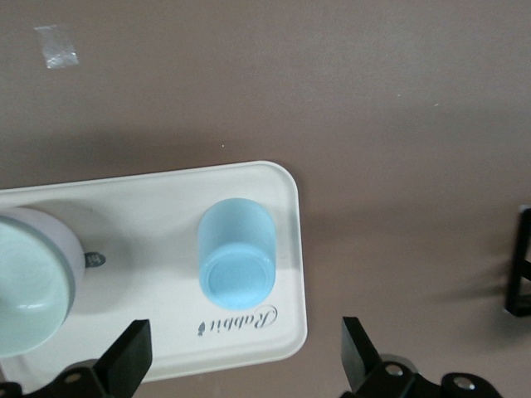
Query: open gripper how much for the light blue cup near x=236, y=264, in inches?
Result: 2 inches.
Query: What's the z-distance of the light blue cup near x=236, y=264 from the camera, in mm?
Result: 232 millimeters.
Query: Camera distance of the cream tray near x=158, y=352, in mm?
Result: 344 millimeters.
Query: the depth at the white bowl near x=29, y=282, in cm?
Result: 29 centimeters.
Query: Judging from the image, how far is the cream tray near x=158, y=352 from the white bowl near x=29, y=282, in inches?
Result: 6 inches.
